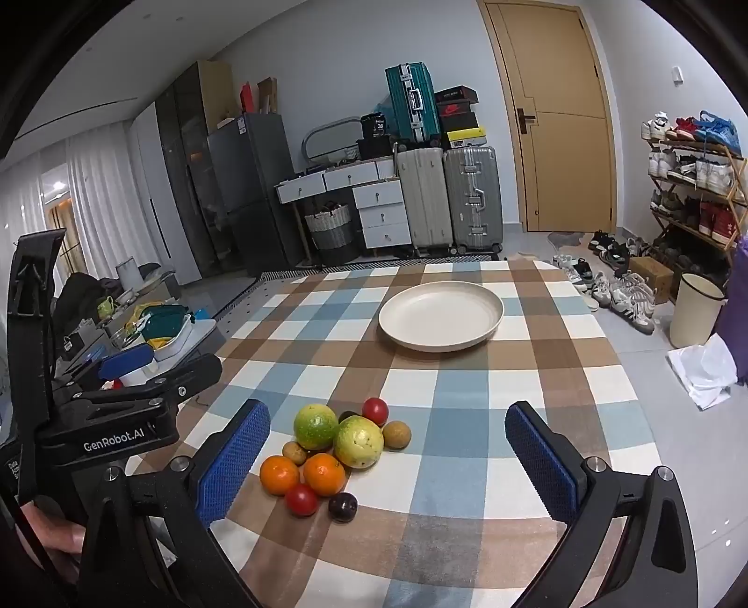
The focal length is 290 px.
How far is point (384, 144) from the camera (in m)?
1.672
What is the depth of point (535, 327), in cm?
38.9
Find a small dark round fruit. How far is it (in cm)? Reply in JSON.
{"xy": [341, 505], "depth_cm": 20.5}
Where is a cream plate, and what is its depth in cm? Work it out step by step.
Location: (442, 315)
Edge pixels: (378, 316), (502, 316)
Size in the image = 502 - 378 = 124 px
Physical size ≈ 19.3 cm
Distance = focal length · physical size / size in the image = 290 · 19.3 / 124 = 45.1 cm
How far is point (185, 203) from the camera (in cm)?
218.2
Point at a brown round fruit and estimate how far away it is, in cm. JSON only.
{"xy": [396, 431], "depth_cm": 26.3}
